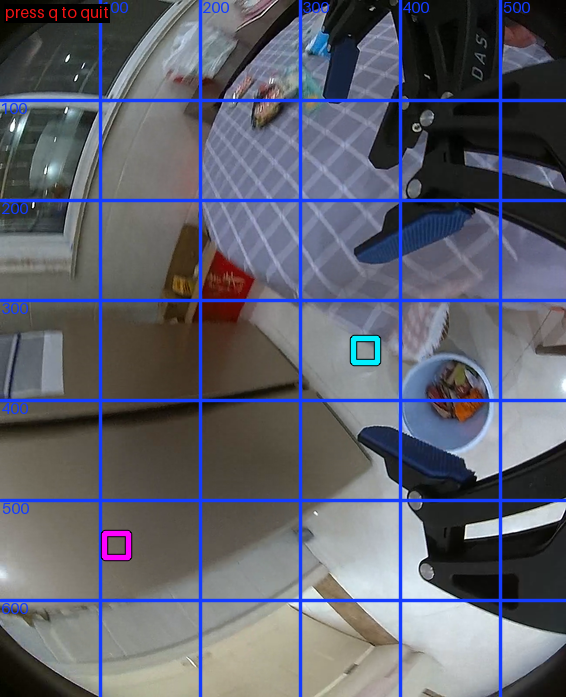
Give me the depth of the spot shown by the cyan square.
95.6 cm.

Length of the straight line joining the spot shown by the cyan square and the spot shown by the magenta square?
96.3 cm.

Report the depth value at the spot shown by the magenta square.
34.4 cm.

